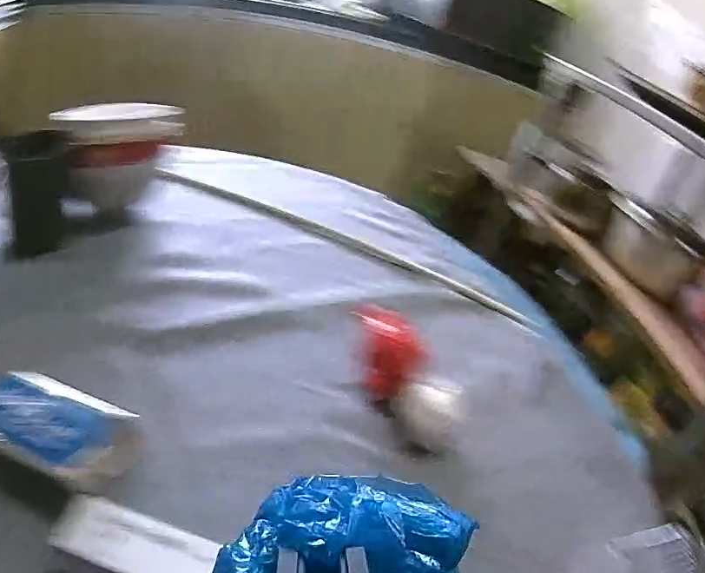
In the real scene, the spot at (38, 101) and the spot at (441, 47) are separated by 1192 mm, point to point.
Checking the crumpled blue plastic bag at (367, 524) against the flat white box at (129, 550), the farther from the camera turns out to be the flat white box.
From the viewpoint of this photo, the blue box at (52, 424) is 257 mm away.
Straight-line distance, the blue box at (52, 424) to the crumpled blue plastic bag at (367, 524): 218 mm.
